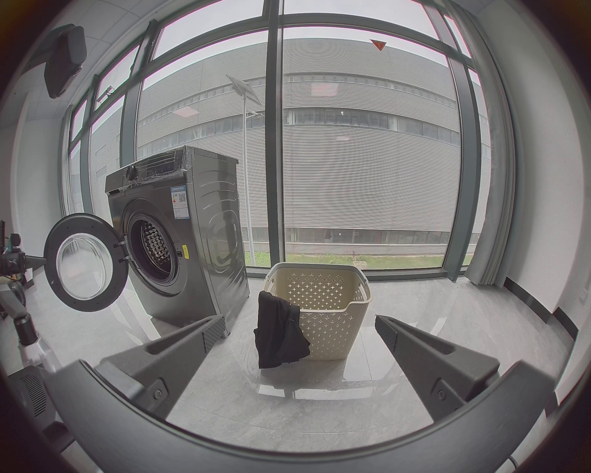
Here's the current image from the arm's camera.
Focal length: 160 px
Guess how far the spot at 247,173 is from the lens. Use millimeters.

1018 mm

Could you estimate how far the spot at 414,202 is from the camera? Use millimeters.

990 mm

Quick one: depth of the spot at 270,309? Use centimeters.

47.3 cm

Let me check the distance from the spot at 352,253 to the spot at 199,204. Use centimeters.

102.5 cm

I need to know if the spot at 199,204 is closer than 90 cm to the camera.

yes

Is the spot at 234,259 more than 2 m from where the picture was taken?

no

